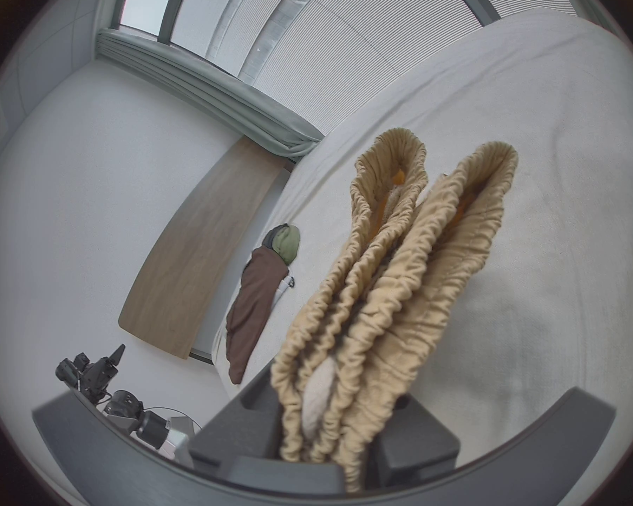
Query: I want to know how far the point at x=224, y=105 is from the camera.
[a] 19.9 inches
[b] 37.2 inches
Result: [b] 37.2 inches
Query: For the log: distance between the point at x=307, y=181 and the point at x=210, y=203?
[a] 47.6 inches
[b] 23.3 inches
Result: [b] 23.3 inches
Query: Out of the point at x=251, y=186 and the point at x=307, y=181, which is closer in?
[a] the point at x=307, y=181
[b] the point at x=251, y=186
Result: [a] the point at x=307, y=181
